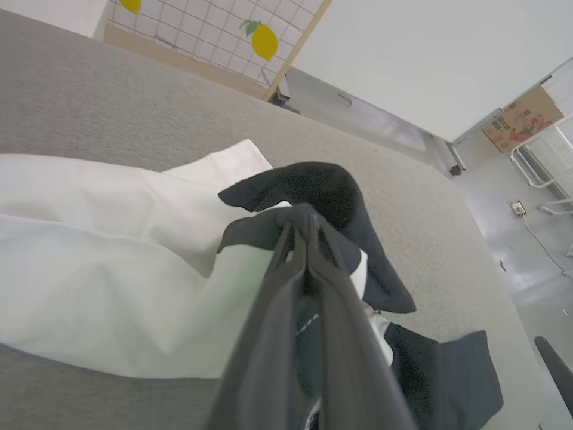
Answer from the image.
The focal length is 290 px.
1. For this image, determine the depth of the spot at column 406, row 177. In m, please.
0.514
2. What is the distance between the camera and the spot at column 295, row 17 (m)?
0.720
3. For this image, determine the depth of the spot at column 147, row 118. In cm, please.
26.7
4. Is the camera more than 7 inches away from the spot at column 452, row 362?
Yes
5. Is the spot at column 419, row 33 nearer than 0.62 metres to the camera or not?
No
